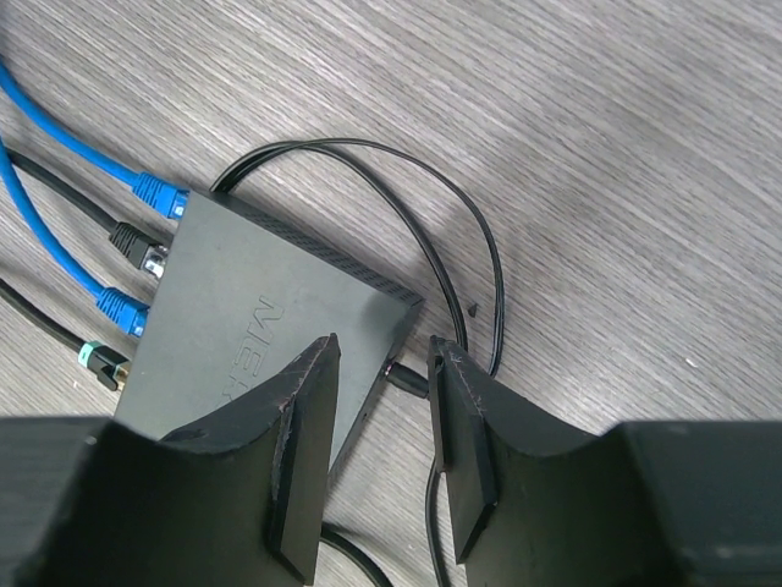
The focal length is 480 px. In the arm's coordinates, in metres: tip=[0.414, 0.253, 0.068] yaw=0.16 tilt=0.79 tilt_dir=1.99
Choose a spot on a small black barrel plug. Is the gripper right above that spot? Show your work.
Small black barrel plug: at (405, 377)
Going straight down, the gripper lands at: (400, 336)
Gap right in the picture ≈ -0.001 m
Gap up in the picture ≈ -0.017 m
Picture right, in the arm's axes = (cos(yaw), sin(yaw)) = (cos(0.16), sin(0.16)) = (0.987, 0.159)
Picture up, in the arm's axes = (-sin(yaw), cos(yaw)) = (-0.159, 0.987)
Move = gap right · picture right + gap up · picture up = -0.001 · (0.987, 0.159) + (-0.017) · (-0.159, 0.987) = (0.002, -0.017) m
New position = tip + move = (0.414, 0.253) + (0.002, -0.017) = (0.416, 0.236) m
Distance to move = √(0.002² + (-0.017)²) = 0.017 m
Lined up (within 0.02 m)? 0.017 < 0.02, so yes
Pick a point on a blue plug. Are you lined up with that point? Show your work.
Blue plug: at (159, 191)
Going straight down, the gripper lands at: (400, 336)
Gap right in the picture ≈ -0.106 m
Gap up in the picture ≈ 0.055 m
Picture right, in the arm's axes = (cos(yaw), sin(yaw)) = (cos(0.16), sin(0.16)) = (0.987, 0.159)
Picture up, in the arm's axes = (-sin(yaw), cos(yaw)) = (-0.159, 0.987)
Move = gap right · picture right + gap up · picture up = -0.106 · (0.987, 0.159) + 0.055 · (-0.159, 0.987) = (-0.113, 0.037) m
New position = tip + move = (0.414, 0.253) + (-0.113, 0.037) = (0.301, 0.290) m
Distance to move = √((-0.113)² + 0.037²) = 0.119 m
Lined up (within 0.02 m)? 0.119 ≥ 0.02, so no
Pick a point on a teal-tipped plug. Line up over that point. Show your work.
Teal-tipped plug: at (100, 358)
Going straight down, the gripper lands at: (400, 336)
Gap right in the picture ≈ -0.144 m
Gap up in the picture ≈ -0.020 m
Picture right, in the arm's axes = (cos(yaw), sin(yaw)) = (cos(0.16), sin(0.16)) = (0.987, 0.159)
Picture up, in the arm's axes = (-sin(yaw), cos(yaw)) = (-0.159, 0.987)
Move = gap right · picture right + gap up · picture up = -0.144 · (0.987, 0.159) + (-0.020) · (-0.159, 0.987) = (-0.139, -0.043) m
New position = tip + move = (0.414, 0.253) + (-0.139, -0.043) = (0.275, 0.210) m
Distance to move = √((-0.139)² + (-0.043)²) = 0.145 m
Lined up before moving (within 0.02 m)? 0.145 ≥ 0.02, so no
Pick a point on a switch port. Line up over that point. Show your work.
Switch port: at (164, 258)
Going straight down, the gripper lands at: (400, 336)
Gap right in the picture ≈ -0.106 m
Gap up in the picture ≈ 0.026 m
Picture right, in the arm's axes = (cos(yaw), sin(yaw)) = (cos(0.16), sin(0.16)) = (0.987, 0.159)
Picture up, in the arm's axes = (-sin(yaw), cos(yaw)) = (-0.159, 0.987)
Move = gap right · picture right + gap up · picture up = -0.106 · (0.987, 0.159) + 0.026 · (-0.159, 0.987) = (-0.109, 0.009) m
New position = tip + move = (0.414, 0.253) + (-0.109, 0.009) = (0.305, 0.262) m
Distance to move = √((-0.109)² + 0.009²) = 0.109 m
Lined up before moving (within 0.02 m)? 0.109 ≥ 0.02, so no
